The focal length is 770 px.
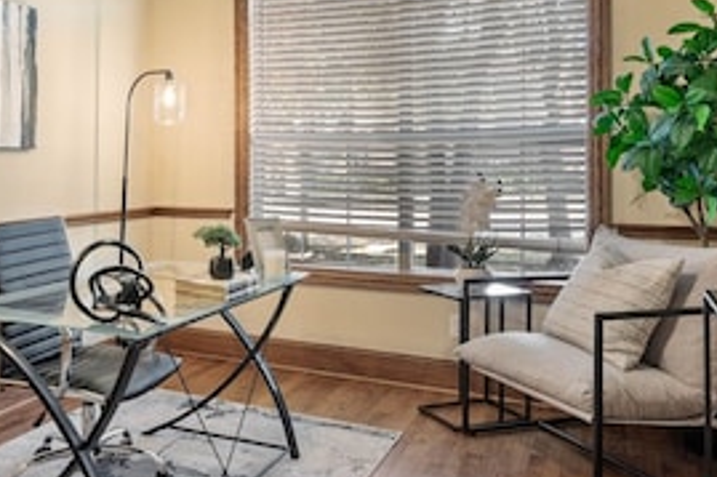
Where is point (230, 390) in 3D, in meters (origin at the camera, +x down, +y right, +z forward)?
(0.76, -0.67, 3.99)

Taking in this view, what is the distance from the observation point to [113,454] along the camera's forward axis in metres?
3.05

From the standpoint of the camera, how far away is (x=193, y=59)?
4465 mm

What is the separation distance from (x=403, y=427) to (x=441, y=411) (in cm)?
29

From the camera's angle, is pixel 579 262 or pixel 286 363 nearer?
pixel 579 262

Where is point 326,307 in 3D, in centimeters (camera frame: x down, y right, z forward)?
(37, -20, 435)

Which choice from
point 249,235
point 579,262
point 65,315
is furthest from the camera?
point 249,235

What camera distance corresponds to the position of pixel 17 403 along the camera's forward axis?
3.48 meters

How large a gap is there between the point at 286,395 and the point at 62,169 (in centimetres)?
162

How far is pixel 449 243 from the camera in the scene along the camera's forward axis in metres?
4.17

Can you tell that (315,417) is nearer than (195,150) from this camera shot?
Yes

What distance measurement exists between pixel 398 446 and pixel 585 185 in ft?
5.06

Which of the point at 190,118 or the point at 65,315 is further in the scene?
the point at 190,118

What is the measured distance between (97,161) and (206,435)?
167 centimetres

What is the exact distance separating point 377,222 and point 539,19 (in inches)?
52.1

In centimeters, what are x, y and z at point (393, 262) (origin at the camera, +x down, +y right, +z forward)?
(11, 16, 433)

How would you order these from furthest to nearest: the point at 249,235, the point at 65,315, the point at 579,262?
the point at 249,235 → the point at 579,262 → the point at 65,315

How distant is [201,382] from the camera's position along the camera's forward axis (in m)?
4.13

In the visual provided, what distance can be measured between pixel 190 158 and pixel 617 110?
2.34 meters

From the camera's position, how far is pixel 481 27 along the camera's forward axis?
4006mm

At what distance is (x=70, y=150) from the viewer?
151 inches

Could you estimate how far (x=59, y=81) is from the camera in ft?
12.2

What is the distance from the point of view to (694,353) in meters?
3.06
